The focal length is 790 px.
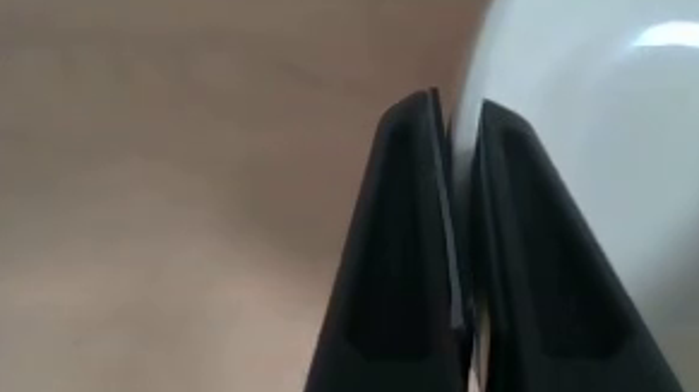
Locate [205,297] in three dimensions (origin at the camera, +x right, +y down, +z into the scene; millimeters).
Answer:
(-30, 21, 171)

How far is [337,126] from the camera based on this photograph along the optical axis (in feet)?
0.61

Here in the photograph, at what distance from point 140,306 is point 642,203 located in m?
0.11

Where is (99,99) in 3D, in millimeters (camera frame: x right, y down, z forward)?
(-54, -21, 173)

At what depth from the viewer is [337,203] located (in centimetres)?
18.2

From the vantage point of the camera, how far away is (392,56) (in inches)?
7.58

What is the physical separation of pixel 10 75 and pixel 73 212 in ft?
0.11

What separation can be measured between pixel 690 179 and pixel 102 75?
13.3 centimetres

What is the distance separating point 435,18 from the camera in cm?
19.8

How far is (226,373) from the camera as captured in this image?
0.17 meters

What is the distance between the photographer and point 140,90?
176 millimetres

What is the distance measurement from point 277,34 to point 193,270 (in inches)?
2.31

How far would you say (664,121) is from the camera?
6.65 inches

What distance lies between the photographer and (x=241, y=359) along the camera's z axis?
6.69 inches

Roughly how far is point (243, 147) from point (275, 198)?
0.01m

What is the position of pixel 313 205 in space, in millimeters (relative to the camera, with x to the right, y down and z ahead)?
(-8, 2, 180)

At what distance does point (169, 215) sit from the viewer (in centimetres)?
17.2
